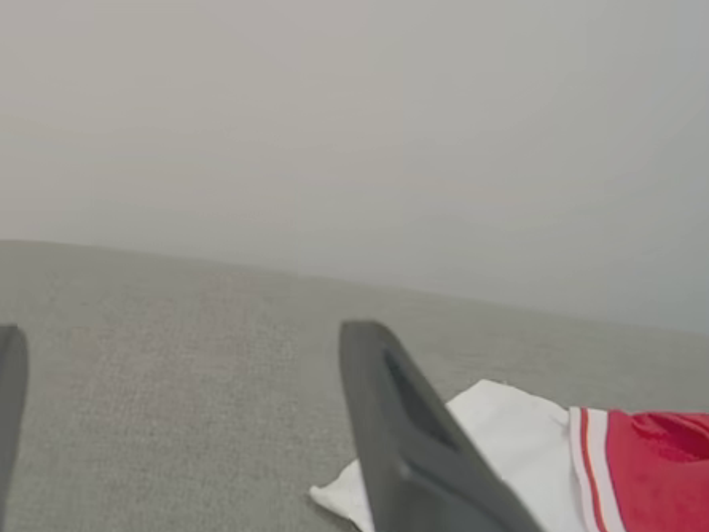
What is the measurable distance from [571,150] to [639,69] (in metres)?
0.089

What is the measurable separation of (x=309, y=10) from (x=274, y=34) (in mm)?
37

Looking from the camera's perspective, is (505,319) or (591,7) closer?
(505,319)

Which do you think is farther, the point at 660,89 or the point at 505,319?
the point at 660,89

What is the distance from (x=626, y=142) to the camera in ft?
2.496

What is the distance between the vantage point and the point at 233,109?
728 mm

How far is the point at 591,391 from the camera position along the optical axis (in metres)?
0.469

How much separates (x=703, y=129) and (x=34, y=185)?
2.075 ft

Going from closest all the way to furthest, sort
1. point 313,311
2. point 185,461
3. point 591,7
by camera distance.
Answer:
point 185,461 → point 313,311 → point 591,7

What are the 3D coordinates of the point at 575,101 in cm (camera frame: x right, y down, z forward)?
(19.2, -14.7, 74.0)

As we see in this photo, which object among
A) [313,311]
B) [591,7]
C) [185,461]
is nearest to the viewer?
[185,461]

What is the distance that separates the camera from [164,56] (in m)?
0.703

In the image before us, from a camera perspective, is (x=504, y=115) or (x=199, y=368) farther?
(x=504, y=115)

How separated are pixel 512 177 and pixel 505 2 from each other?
163 mm

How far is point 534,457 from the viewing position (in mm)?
391

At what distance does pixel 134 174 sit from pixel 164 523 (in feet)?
1.654

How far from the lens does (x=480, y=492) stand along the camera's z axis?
82 mm

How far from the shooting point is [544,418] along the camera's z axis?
417mm

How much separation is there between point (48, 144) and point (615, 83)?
20.86 inches

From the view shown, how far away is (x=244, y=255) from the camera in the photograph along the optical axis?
0.800 m

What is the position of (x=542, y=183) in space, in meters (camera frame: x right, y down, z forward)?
(0.170, -0.077, 0.777)

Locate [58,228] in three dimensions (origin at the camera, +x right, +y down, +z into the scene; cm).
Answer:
(-31.0, -3.7, 78.5)

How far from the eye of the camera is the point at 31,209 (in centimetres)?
77.6
